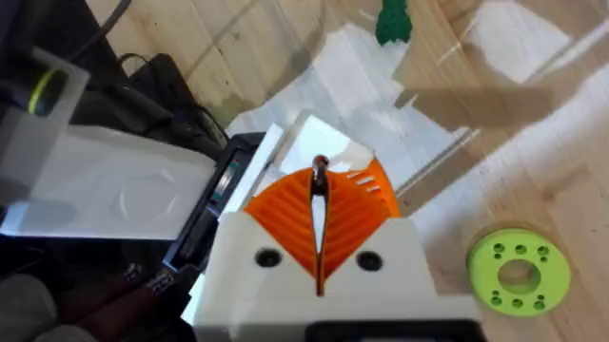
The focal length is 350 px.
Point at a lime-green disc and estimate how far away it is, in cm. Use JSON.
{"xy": [527, 297], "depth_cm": 33.8}
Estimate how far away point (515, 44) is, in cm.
31.7
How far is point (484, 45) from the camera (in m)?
0.324
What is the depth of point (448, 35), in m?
0.331
